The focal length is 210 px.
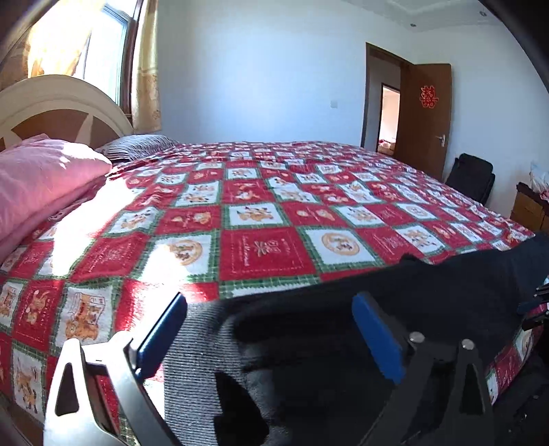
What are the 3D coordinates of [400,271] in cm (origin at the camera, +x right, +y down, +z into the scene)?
(13.7, 3.8, 18.4)

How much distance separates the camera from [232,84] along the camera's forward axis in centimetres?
183.0

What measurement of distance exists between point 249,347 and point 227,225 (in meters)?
0.18

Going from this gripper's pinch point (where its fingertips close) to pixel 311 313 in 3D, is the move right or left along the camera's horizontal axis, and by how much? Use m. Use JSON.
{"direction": "right", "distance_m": 0.033}

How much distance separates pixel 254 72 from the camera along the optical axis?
179.3 cm

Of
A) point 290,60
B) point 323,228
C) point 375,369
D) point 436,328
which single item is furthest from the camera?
point 290,60

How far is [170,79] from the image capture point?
164.6cm

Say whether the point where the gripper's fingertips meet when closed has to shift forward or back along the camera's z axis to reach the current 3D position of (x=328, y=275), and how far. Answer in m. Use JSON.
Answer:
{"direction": "forward", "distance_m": 0.073}

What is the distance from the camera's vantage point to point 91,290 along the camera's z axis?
0.16 metres

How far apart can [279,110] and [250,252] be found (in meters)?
2.31

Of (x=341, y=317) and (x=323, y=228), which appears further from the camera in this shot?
(x=323, y=228)

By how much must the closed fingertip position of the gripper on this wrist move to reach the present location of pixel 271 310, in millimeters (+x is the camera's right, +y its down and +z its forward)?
(3, 21, 17)

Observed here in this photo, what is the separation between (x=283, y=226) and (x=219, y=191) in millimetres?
189

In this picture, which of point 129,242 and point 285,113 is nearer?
point 129,242

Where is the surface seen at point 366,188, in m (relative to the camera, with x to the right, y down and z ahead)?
(0.262, -0.122, 0.510)

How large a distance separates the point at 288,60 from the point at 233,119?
0.97 metres

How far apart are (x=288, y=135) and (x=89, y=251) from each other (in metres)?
2.37

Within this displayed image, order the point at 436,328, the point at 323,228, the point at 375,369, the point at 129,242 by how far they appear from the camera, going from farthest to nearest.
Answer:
the point at 323,228, the point at 129,242, the point at 436,328, the point at 375,369

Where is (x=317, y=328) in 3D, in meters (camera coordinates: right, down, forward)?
(0.037, 0.070, 0.142)

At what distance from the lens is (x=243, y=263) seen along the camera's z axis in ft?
0.71

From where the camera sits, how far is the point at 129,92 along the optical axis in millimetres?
1161

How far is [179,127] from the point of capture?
196.7 centimetres

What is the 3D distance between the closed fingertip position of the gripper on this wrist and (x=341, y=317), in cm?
6.8

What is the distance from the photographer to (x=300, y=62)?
5.837 feet

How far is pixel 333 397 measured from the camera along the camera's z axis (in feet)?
0.32

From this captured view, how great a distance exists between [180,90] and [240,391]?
251.7cm

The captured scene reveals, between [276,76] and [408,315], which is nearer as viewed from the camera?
[408,315]
